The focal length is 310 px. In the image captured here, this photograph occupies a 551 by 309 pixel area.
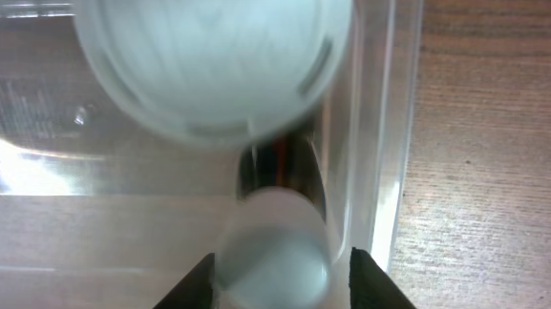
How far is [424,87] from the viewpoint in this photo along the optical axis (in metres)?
0.174

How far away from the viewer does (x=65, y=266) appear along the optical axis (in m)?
0.232

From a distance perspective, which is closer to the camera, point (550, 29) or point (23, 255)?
point (550, 29)

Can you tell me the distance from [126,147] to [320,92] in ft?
0.414

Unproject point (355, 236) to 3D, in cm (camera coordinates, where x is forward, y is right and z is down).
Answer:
(20.7, 5.4, 5.5)

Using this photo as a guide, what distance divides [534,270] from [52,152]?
0.331 metres

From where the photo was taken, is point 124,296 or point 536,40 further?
point 124,296

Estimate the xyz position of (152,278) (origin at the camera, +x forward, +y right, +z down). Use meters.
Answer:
(0.231, -0.093, 0.094)

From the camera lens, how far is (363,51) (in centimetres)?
17.0

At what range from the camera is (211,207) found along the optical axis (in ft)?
0.681

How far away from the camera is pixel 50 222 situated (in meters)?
0.220

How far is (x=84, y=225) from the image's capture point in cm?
21.9

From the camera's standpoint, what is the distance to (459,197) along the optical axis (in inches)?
7.63

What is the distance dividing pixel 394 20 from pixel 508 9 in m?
0.057

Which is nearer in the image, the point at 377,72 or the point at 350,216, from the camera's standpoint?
the point at 377,72

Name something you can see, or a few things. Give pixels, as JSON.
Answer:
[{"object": "small white bottle", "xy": [275, 262]}]

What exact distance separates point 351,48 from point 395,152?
67 mm

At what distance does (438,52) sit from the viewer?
16.8cm
